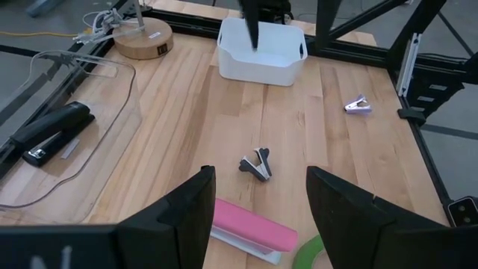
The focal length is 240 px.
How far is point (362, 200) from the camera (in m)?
0.072
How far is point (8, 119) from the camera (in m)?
0.417
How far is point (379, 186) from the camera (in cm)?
43.4
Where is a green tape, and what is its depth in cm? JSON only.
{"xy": [309, 250], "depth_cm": 33.1}
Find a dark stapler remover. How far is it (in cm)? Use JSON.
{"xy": [261, 172], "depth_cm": 40.8}
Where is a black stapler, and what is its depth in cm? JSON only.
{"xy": [63, 122], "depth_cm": 39.6}
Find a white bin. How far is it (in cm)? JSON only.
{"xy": [269, 66], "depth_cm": 52.4}
